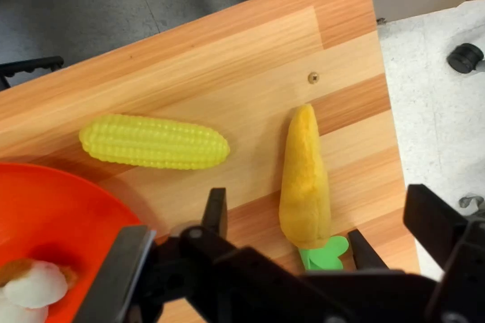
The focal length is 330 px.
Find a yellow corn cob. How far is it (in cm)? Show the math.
Location: (124, 139)
Edges: (79, 135), (229, 150)
Span in pixels = sqrt((229 - 79)^2 + (150 - 135)^2) = 151 px
Actual span ≈ 9.2 cm
Depth = focal length * actual span / span in pixels = 330 * 9.2 / 151 = 20.1 cm
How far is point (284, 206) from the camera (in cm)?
24.6
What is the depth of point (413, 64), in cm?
77.9
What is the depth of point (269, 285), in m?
0.080
